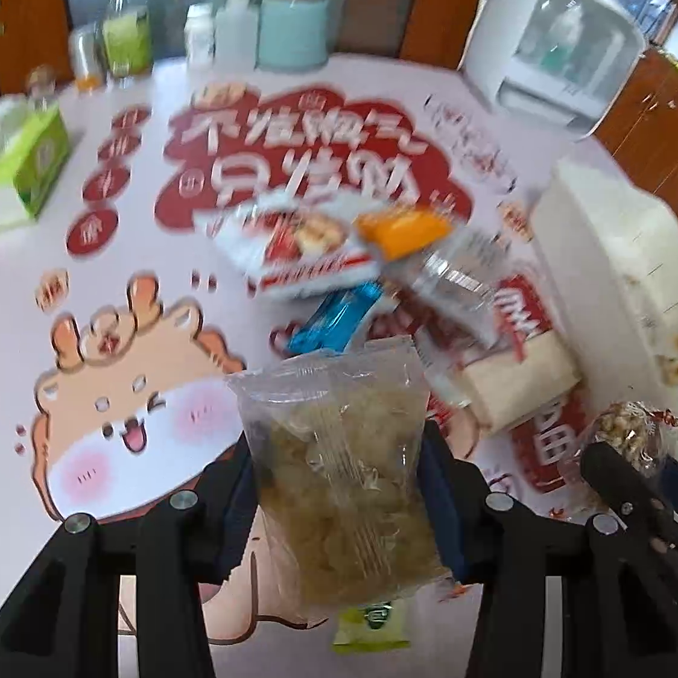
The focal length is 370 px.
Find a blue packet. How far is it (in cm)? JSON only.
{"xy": [339, 321], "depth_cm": 25.0}
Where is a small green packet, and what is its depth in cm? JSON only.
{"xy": [372, 628], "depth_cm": 17.1}
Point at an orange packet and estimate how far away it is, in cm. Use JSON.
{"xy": [405, 230], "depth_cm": 22.2}
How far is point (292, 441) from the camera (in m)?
0.10
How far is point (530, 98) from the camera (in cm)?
44.7
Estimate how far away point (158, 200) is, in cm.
30.3
